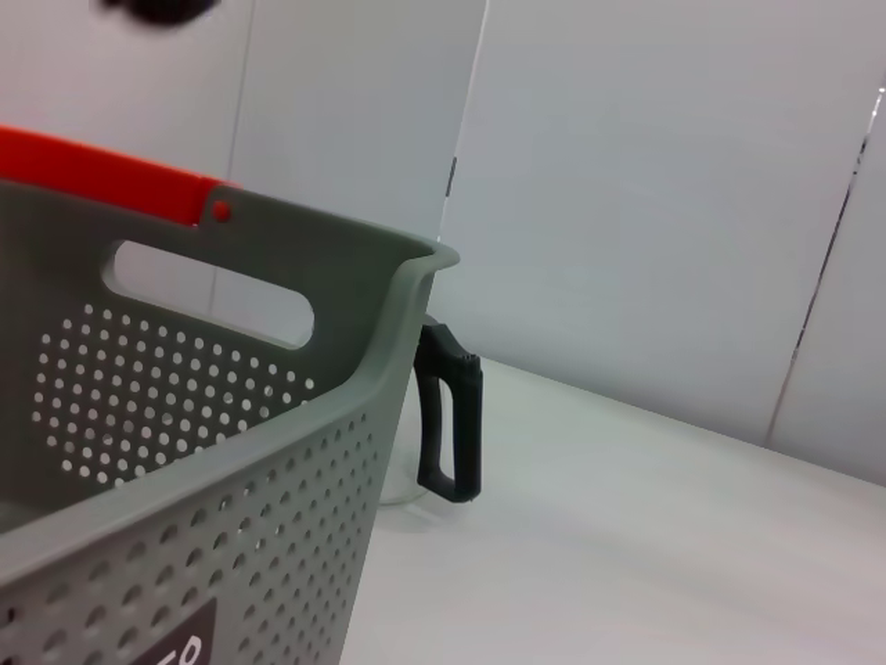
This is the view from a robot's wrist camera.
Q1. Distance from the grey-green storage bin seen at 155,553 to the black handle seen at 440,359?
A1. 33.1 cm

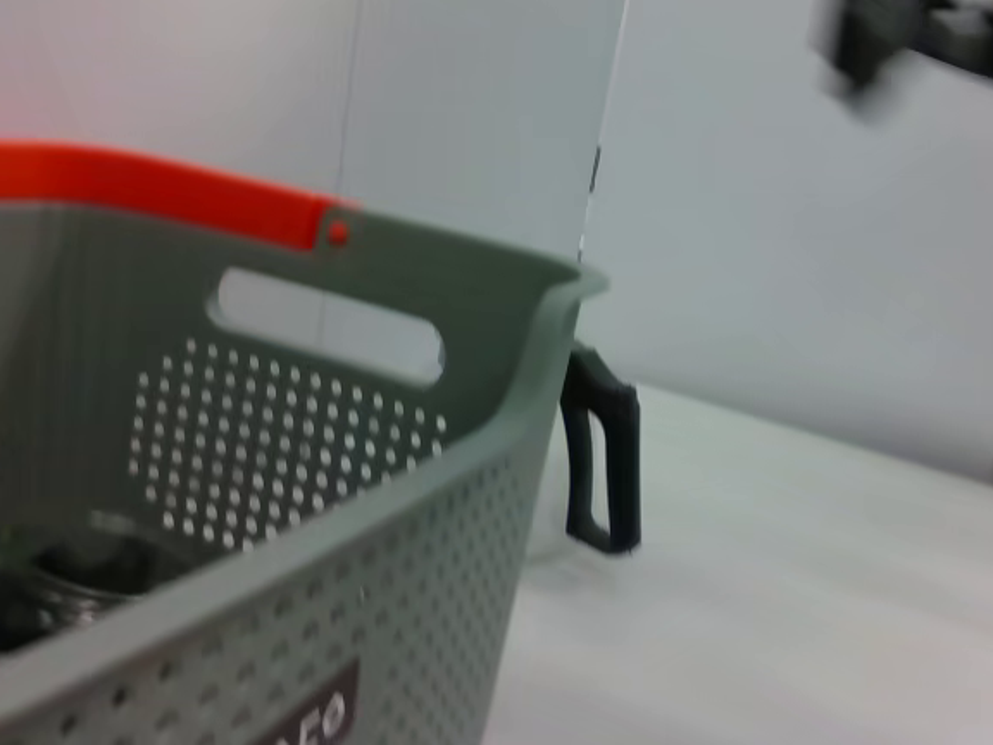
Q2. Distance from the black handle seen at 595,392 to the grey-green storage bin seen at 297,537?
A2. 33.9 cm

